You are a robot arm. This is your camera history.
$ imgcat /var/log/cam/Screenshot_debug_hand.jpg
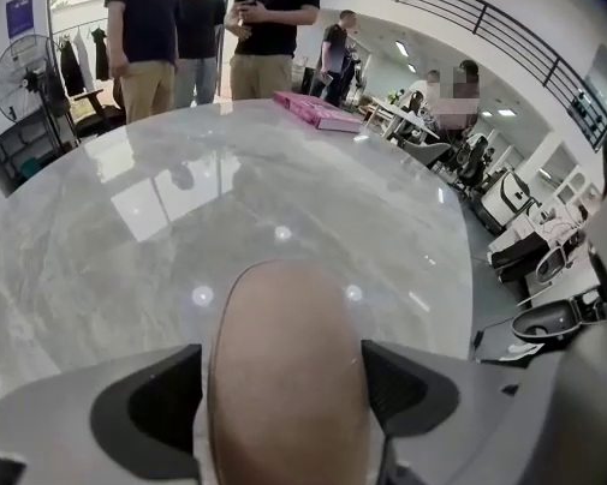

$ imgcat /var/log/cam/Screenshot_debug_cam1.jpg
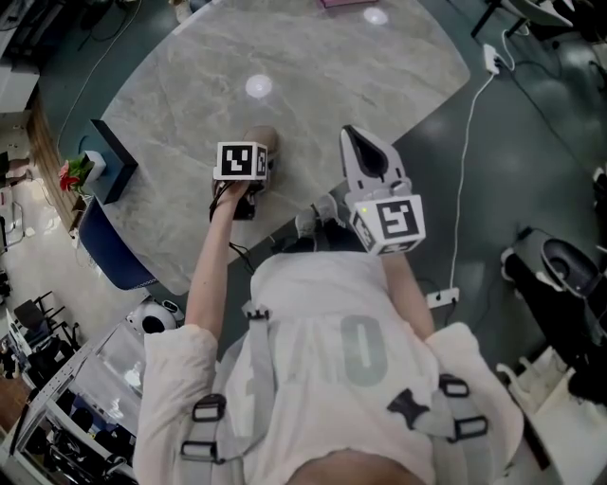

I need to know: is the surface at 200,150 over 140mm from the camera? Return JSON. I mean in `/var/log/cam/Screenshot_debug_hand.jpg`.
{"estimate": true}
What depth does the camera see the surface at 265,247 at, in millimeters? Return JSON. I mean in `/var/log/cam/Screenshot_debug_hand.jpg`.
{"estimate_mm": 167}
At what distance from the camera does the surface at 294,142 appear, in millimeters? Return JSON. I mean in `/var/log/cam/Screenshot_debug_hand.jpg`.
{"estimate_mm": 324}
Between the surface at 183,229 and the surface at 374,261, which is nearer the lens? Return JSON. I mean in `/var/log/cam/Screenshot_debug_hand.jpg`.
{"estimate": "surface at 183,229"}
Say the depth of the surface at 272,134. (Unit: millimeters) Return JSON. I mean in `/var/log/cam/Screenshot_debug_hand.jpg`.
{"estimate_mm": 325}
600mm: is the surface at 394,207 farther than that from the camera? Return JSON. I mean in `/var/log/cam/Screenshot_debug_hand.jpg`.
{"estimate": false}
